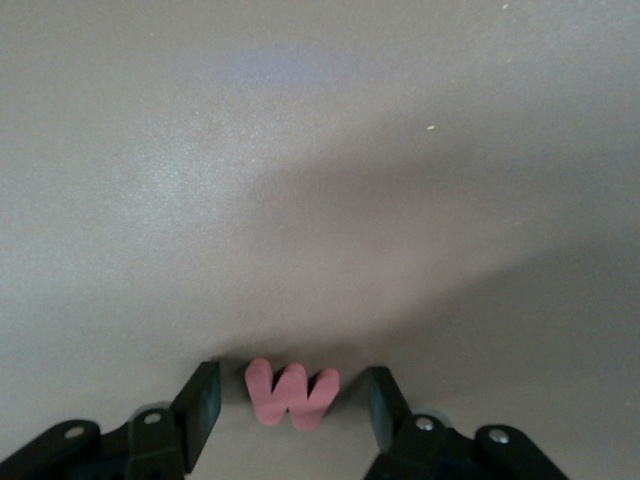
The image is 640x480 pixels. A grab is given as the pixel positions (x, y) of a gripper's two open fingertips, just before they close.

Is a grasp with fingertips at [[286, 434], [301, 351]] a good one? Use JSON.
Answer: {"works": true}

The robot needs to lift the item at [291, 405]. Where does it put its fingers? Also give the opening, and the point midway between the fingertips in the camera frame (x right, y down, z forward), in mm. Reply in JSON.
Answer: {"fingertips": [[281, 443], [299, 340]], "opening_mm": 46, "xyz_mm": [-13, 60, 153]}

